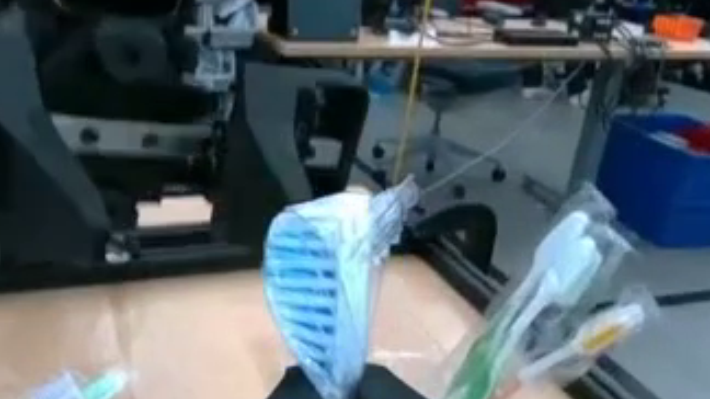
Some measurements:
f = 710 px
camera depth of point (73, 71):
21.9 centimetres.
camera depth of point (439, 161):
344.3 centimetres.
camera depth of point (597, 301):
32.2 centimetres.
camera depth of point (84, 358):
48.7 centimetres.
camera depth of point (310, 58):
213.3 centimetres.
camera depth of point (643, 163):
298.5 centimetres.
